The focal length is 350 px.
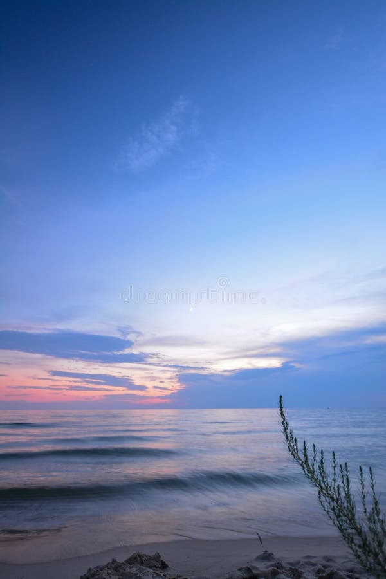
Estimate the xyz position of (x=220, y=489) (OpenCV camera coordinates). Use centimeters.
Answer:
(105, 768, 1328)

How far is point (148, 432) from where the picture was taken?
1583 inches

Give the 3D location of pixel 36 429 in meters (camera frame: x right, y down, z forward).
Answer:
(-18.17, 16.30, 40.25)

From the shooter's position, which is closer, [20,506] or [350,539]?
[350,539]

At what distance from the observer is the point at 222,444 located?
1153 inches

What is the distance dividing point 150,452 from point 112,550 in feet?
61.6

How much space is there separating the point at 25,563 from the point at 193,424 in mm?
55831

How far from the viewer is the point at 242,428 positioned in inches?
1852

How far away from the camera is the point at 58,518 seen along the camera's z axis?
30.9 ft

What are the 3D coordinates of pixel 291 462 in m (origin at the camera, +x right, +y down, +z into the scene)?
(5.45, 9.63, 19.19)

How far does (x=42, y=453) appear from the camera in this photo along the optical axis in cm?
2239

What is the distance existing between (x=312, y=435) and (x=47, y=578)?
36.2 m

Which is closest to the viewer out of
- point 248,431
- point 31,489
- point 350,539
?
point 350,539

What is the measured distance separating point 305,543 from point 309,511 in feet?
9.76

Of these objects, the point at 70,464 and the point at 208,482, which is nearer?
the point at 208,482

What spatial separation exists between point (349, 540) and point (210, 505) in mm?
8551

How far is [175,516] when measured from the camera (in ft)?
31.2

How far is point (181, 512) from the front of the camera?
32.8 ft

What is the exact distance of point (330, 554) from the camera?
6.56 m

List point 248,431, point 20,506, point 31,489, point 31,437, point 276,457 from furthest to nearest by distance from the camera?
point 248,431 > point 31,437 > point 276,457 > point 31,489 > point 20,506

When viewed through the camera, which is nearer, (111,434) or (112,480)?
(112,480)

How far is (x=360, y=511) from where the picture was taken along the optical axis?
989 cm

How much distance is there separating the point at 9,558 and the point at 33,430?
3753cm
